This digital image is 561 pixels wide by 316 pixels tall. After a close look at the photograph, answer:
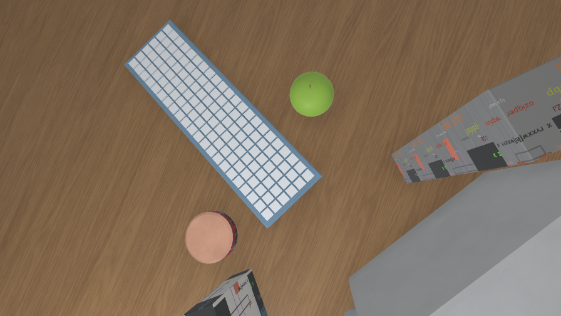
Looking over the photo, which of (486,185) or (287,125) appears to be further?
(287,125)

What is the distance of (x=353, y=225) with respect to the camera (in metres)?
0.485

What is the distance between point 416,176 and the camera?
418mm

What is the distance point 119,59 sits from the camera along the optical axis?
0.601 metres

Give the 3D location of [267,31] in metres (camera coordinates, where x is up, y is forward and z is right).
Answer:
(0.243, 0.557, -0.026)

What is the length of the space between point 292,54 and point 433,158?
0.325 meters

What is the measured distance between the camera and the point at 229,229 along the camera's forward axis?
48.3cm

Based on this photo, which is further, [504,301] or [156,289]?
[156,289]

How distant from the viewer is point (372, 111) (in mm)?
505

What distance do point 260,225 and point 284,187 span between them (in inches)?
3.17

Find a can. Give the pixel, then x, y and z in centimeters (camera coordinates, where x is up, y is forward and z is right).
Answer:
(211, 236), at (-13.1, 48.5, -11.6)

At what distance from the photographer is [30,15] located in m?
0.655

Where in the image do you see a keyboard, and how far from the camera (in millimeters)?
(223,124), 531 millimeters

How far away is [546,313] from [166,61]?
62.3 cm

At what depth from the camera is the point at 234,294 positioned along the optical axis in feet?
1.305

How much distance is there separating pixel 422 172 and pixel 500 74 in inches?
10.00

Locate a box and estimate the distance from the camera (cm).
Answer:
(491,129), 20.9 cm

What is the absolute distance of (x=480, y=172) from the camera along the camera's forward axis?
1.525 feet

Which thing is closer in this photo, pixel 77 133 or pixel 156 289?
pixel 156 289

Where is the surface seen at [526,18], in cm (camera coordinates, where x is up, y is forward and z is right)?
(23.3, 48.5, 41.0)
